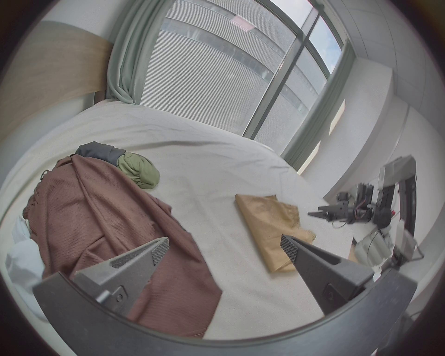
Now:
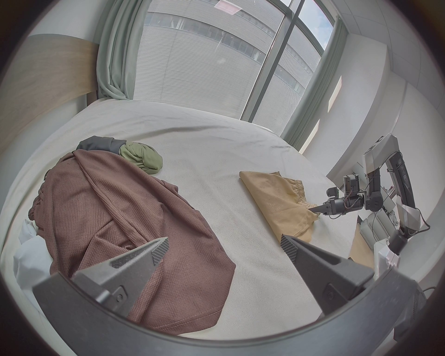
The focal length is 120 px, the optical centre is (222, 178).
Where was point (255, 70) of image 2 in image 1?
[261, 88]
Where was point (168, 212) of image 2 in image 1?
[160, 232]
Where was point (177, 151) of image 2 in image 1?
[176, 166]
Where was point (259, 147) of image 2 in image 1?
[259, 166]
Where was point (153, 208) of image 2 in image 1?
[145, 227]
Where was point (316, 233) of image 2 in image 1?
hidden
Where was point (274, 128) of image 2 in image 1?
[275, 146]
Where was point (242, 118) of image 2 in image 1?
[244, 134]
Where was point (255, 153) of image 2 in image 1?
[253, 173]
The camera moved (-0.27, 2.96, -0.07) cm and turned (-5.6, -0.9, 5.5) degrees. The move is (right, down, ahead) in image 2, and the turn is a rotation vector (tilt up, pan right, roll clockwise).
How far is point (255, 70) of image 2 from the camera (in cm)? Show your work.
Same point in image 1: (261, 88)
Lens distortion: too large to triangulate
Depth ≈ 107.5 cm
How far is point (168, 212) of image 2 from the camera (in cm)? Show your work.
Same point in image 1: (160, 232)
Lens distortion: too large to triangulate
Depth ≈ 21.9 cm
